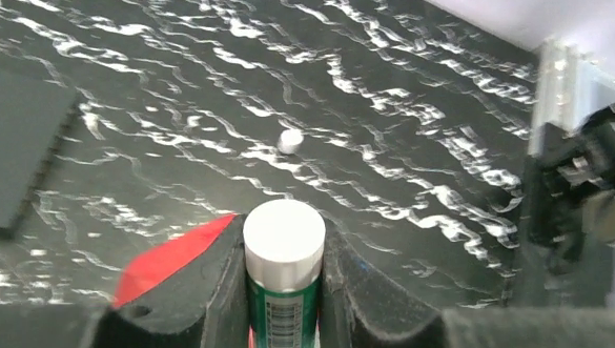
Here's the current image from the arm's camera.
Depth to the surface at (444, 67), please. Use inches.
26.1 in
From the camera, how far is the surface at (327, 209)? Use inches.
19.6 in
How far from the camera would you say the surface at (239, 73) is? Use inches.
22.0 in
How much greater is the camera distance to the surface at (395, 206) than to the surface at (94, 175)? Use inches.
3.0 in
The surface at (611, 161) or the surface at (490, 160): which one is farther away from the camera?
The surface at (490, 160)
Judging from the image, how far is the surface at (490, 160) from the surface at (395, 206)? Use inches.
6.5 in
